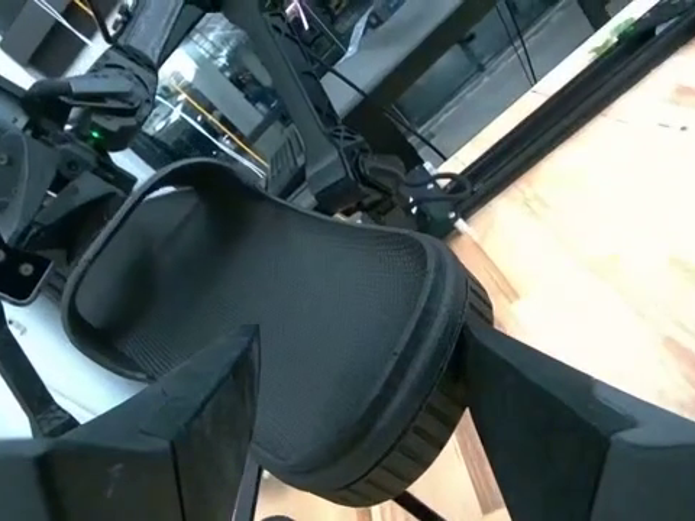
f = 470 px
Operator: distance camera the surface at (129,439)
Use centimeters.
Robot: 6 centimeters.
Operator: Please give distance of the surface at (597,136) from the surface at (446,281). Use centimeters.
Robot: 49 centimeters.
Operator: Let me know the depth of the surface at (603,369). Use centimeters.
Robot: 32 centimeters.
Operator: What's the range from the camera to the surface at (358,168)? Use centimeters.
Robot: 43 centimeters.
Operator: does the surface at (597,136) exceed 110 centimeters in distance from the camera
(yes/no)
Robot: No.
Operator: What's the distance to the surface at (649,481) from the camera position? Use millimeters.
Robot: 55 millimeters.
